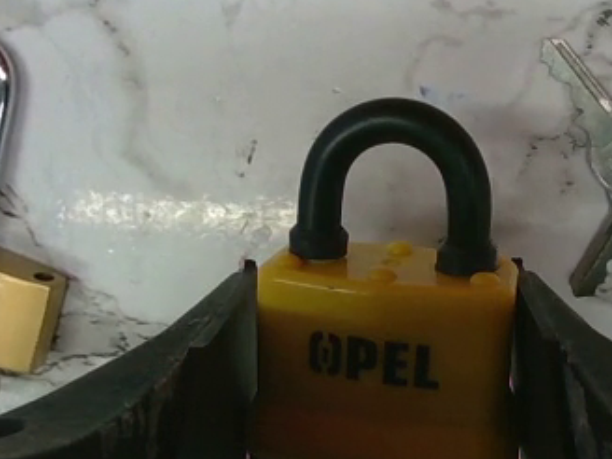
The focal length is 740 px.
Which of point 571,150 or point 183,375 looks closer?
point 183,375

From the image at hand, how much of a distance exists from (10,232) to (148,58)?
0.06m

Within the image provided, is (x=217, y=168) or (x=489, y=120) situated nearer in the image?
(x=489, y=120)

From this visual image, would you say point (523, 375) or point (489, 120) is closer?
point (523, 375)

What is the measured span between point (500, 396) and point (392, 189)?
0.07 meters

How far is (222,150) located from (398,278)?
0.248 ft

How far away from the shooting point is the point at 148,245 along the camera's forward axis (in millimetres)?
195

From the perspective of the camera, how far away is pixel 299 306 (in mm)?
122

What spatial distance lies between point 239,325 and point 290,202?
0.06m

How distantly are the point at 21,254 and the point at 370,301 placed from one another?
12.3cm

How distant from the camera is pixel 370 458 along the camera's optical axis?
0.12 m

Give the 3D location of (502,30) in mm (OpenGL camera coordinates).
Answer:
(43, 43, -154)

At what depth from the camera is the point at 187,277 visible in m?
0.20

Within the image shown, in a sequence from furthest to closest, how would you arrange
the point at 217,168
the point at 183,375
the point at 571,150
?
1. the point at 217,168
2. the point at 571,150
3. the point at 183,375

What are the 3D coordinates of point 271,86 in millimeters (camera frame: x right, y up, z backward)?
(-8, 34, -174)

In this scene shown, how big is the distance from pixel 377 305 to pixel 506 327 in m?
0.02

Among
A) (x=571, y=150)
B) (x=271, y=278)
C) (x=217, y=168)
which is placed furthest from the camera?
(x=217, y=168)

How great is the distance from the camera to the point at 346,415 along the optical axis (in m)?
0.12

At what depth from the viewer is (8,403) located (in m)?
0.22

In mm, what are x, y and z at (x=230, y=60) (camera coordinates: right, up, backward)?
(-17, 40, -175)

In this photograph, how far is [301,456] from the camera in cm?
12.5

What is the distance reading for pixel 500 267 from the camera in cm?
12.6

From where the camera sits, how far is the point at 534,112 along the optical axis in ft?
0.52
